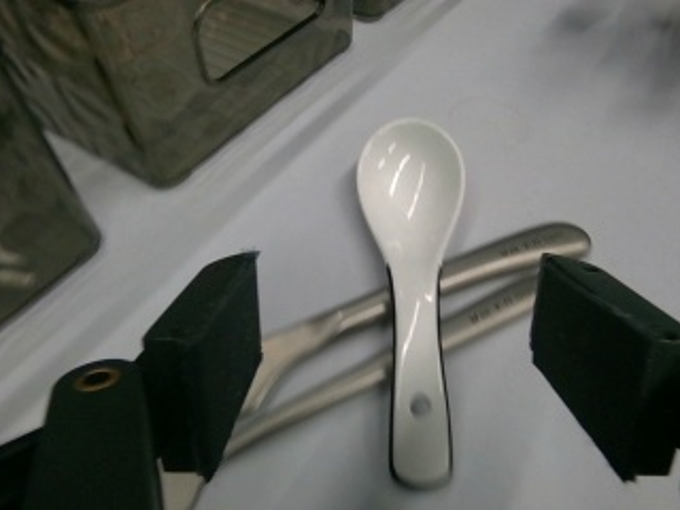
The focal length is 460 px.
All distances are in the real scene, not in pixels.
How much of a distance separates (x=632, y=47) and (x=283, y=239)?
247 millimetres

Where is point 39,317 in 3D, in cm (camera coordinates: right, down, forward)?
(-10.3, 2.2, 16.1)

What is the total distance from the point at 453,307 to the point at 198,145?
125mm

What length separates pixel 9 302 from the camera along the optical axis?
0.157 meters

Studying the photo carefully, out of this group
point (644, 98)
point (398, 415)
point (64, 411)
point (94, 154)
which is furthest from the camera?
point (644, 98)

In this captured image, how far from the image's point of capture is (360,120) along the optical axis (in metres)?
0.227

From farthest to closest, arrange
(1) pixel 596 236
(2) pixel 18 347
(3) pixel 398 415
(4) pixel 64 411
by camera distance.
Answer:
1. (1) pixel 596 236
2. (2) pixel 18 347
3. (3) pixel 398 415
4. (4) pixel 64 411

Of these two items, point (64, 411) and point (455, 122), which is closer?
point (64, 411)

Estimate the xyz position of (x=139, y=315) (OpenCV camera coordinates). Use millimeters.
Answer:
(-69, 21, 162)

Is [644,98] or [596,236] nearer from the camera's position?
[596,236]

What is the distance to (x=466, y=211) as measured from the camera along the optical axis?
7.51 inches

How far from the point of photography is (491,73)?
252 millimetres

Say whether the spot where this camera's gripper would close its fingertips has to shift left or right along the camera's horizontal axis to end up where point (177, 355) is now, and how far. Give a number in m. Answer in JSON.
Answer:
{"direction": "left", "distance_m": 0.037}

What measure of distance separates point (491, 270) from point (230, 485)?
11.0 centimetres

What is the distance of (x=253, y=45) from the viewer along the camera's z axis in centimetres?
19.9

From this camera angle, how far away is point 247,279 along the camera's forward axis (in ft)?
0.299

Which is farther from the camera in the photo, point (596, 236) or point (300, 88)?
point (300, 88)

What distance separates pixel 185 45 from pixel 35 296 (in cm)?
10.3

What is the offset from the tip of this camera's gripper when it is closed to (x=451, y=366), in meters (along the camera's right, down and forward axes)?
(0.023, 0.029, 0.037)

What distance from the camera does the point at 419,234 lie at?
168 mm

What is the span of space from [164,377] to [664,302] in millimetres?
173

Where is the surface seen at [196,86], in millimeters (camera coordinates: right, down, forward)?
(-56, -66, 182)

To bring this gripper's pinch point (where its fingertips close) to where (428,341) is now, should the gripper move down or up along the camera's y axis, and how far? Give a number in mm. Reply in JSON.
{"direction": "down", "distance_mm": 19}

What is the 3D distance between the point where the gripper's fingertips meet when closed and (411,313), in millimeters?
36

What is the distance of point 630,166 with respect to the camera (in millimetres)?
207

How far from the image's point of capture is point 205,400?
0.231ft

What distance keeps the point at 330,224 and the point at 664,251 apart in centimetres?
13.3
